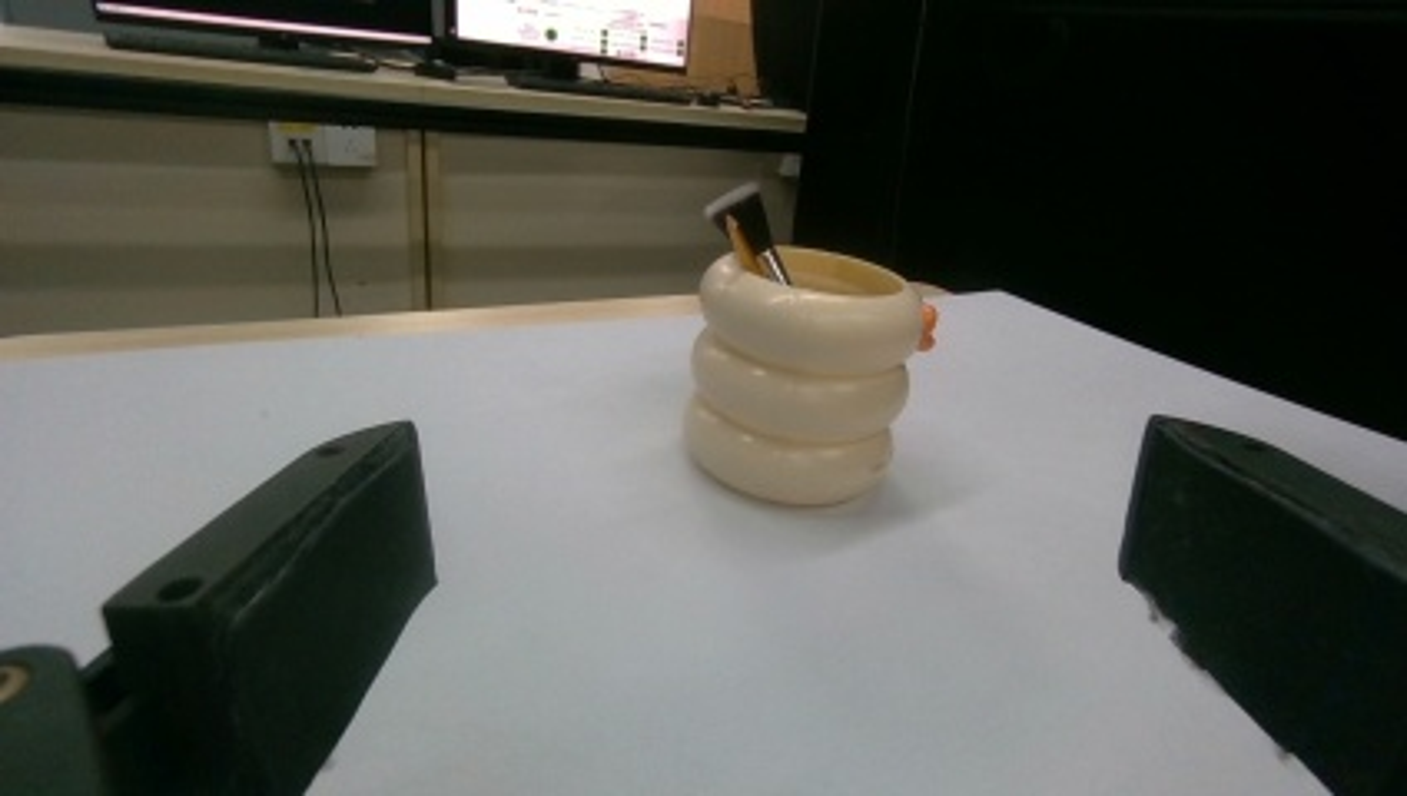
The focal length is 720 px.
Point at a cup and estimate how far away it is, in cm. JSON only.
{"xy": [808, 343], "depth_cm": 28.9}
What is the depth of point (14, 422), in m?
0.311
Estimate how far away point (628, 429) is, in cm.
37.4
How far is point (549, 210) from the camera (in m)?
1.638
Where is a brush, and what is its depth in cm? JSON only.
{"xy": [758, 243], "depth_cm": 32.7}
